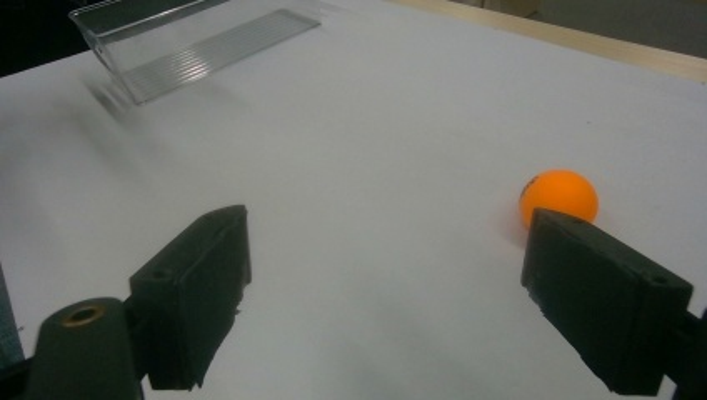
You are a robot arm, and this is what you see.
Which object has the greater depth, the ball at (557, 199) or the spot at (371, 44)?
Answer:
spot at (371, 44)
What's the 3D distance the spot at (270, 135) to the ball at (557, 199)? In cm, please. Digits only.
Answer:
22.8
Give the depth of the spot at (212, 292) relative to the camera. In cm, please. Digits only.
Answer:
7.4
